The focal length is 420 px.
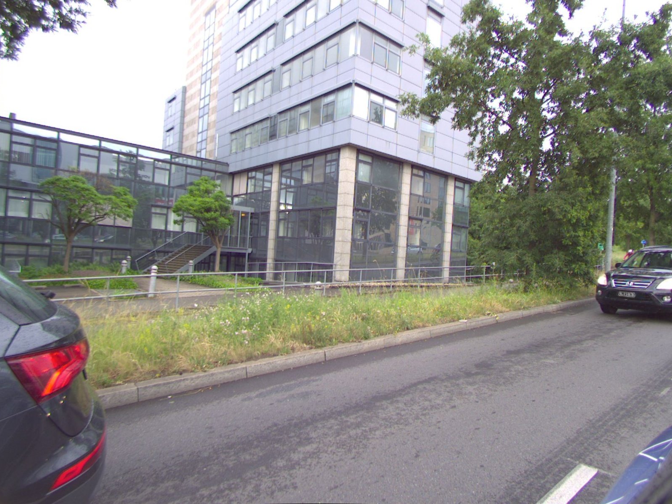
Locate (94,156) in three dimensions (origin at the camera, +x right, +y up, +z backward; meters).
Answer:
(-16.88, 6.45, -28.31)

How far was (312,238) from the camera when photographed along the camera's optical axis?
86.8ft

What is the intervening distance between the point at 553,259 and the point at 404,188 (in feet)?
51.0

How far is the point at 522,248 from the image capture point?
12.6 meters

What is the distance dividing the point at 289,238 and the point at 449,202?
11.8m

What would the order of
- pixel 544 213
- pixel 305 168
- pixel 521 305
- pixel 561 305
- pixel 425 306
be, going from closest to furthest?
1. pixel 425 306
2. pixel 521 305
3. pixel 561 305
4. pixel 544 213
5. pixel 305 168

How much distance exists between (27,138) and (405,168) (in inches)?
960

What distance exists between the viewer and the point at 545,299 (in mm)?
11259

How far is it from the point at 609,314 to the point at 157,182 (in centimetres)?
3260

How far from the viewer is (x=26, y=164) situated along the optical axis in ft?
84.8

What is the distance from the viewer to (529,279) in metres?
12.4

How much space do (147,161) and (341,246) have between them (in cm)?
1710

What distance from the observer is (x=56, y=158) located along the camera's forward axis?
88.3ft

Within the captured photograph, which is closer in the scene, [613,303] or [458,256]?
[613,303]

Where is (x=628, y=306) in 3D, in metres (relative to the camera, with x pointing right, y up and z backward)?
(6.75, -1.22, -9.97)

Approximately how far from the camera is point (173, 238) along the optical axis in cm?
2934

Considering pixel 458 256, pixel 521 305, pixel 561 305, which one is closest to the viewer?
pixel 521 305

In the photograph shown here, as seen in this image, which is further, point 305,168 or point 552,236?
point 305,168

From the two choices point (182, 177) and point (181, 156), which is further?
point (182, 177)

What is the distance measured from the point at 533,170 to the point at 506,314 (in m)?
6.71

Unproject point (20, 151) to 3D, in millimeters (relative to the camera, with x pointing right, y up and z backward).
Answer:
(-23771, 7291, -30278)

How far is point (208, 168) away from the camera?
111 ft

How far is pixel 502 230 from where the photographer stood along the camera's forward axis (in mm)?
14933
